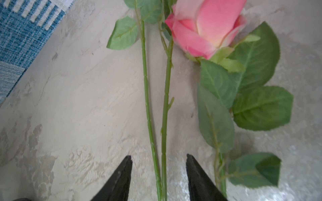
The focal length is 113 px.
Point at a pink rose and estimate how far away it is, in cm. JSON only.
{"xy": [206, 29], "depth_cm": 9.7}
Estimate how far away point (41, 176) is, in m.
0.227
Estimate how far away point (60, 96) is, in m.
0.239
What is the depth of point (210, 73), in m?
0.103
